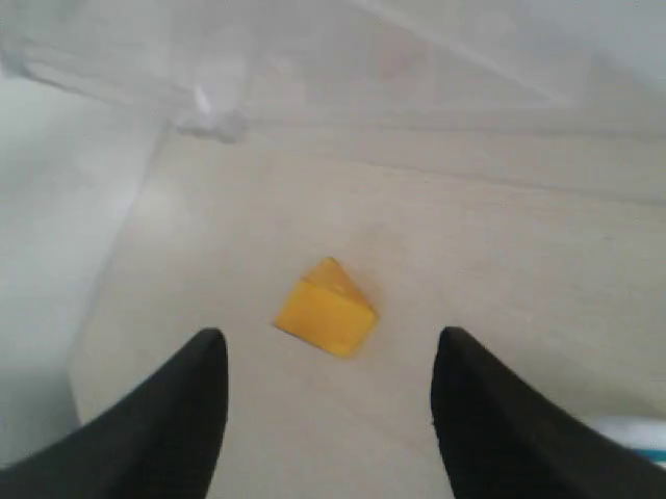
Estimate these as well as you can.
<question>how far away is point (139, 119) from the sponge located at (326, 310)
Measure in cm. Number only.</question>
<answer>73.7</answer>
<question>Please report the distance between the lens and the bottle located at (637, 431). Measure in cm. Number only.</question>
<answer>16.9</answer>
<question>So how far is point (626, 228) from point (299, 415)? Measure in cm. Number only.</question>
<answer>21.1</answer>
